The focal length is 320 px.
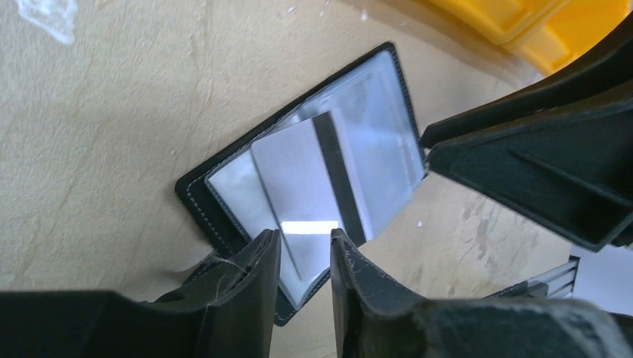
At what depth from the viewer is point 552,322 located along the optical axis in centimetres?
3.1

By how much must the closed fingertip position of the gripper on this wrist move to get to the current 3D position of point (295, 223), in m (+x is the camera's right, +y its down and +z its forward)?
(-0.006, -0.003, 0.024)

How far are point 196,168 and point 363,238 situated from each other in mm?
113

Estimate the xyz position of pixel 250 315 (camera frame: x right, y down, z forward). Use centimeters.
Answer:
(-1.9, 3.6, 8.7)

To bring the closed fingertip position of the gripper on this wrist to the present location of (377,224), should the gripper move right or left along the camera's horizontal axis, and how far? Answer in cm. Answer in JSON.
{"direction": "right", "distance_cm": 4.5}

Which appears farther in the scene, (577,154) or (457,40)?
(457,40)

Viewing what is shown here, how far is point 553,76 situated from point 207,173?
0.574ft

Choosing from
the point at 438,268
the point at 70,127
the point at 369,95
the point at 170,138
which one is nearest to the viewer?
the point at 70,127

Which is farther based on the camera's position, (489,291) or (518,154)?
(489,291)

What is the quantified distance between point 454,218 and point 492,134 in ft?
0.584

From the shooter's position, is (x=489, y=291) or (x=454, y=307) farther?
(x=489, y=291)

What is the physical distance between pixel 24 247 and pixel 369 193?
16.5 cm

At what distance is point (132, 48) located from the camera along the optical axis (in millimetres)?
122

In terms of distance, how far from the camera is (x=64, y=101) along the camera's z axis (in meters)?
0.112

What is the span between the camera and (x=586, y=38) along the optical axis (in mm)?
292

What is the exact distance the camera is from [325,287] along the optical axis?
8.24 inches

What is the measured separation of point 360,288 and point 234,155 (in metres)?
0.094

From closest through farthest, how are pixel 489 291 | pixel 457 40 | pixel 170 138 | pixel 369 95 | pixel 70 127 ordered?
pixel 70 127
pixel 170 138
pixel 369 95
pixel 457 40
pixel 489 291

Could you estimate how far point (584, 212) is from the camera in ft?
0.463

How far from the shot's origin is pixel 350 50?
0.624 ft

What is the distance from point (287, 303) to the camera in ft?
0.590

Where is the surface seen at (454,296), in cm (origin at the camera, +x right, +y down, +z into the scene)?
(13.8, 11.8, 32.9)

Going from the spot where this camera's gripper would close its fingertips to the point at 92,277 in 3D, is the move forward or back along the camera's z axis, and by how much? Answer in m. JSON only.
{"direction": "back", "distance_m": 0.022}

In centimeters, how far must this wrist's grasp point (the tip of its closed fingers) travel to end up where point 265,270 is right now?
4.2

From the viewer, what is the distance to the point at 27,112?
10.7 centimetres

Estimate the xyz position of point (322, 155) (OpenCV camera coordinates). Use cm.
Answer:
(0.1, -1.5, 17.6)
